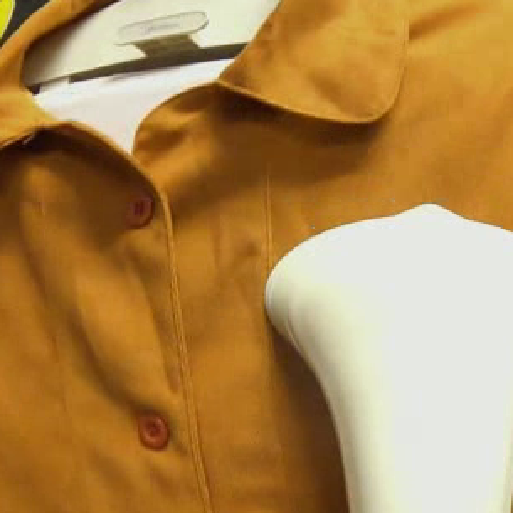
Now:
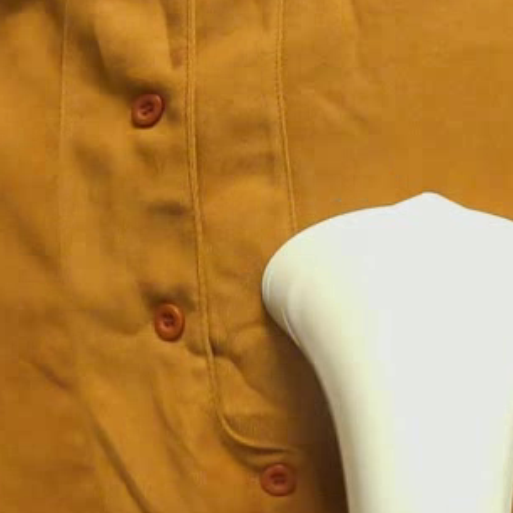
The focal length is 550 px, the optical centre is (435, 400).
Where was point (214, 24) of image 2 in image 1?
[200, 337]
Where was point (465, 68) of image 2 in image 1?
hidden
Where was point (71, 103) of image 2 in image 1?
[69, 399]
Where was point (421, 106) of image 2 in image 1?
hidden
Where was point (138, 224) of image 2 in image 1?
out of view
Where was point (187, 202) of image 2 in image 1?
out of view
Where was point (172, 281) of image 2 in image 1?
out of view
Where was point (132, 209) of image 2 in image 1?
out of view
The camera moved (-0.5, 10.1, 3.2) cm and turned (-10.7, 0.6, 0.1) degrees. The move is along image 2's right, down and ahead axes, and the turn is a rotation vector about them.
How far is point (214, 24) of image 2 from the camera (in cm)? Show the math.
In image 1: (200, 337)
Lens distortion: too large to triangulate
Depth by eye ≈ 14.6 cm
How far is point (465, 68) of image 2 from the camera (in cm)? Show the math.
In image 1: hidden, so can't triangulate
Depth by eye ≈ 16.2 cm
